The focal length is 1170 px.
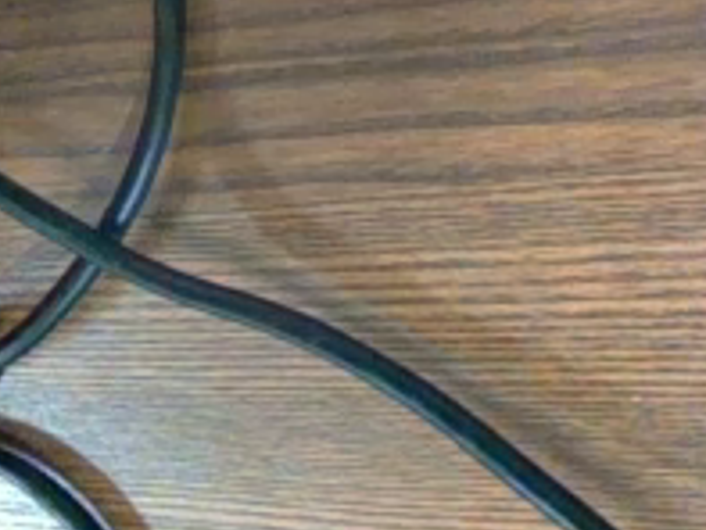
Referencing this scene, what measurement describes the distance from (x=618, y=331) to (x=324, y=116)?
0.06 metres

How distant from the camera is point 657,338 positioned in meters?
0.20

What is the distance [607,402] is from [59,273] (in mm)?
111

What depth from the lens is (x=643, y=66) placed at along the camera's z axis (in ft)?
0.61

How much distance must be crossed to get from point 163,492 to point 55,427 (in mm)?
28

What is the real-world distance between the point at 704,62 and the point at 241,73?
3.13 inches

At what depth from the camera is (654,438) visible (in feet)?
0.66

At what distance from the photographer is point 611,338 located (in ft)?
0.65

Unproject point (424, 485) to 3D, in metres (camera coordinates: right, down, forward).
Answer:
(0.012, 0.039, 0.218)

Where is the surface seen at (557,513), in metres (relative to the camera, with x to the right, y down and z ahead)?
(0.034, 0.041, 0.206)

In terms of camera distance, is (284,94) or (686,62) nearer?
(686,62)

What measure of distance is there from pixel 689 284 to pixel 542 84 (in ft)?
0.13

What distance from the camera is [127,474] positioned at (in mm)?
244

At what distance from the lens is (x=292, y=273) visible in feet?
0.71

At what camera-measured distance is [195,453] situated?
23.6cm

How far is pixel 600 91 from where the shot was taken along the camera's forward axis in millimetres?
188

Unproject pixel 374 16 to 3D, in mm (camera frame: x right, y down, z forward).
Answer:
(3, -43, 199)

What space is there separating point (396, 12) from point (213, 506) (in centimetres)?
10.6

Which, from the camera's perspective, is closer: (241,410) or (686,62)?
(686,62)

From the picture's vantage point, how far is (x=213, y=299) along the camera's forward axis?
22.2 centimetres
